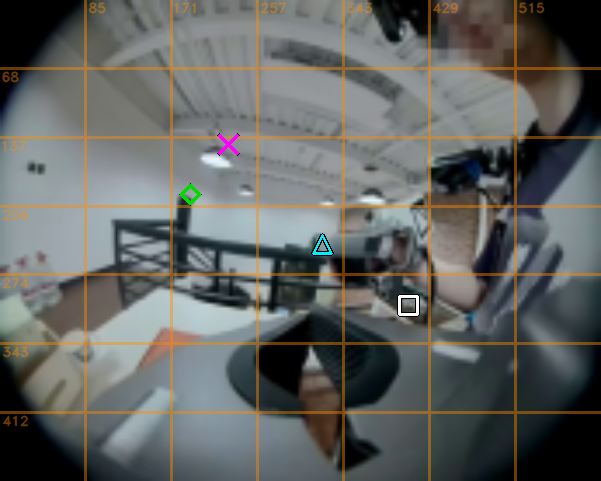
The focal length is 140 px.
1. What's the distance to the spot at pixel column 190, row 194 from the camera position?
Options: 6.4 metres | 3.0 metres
3.0 metres
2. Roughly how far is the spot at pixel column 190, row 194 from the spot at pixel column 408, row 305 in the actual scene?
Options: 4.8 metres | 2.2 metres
4.8 metres
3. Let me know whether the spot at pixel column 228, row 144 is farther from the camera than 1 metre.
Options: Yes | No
Yes
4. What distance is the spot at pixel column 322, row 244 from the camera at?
0.2 metres
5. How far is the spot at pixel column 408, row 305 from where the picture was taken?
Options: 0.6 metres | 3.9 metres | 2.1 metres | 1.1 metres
1.1 metres
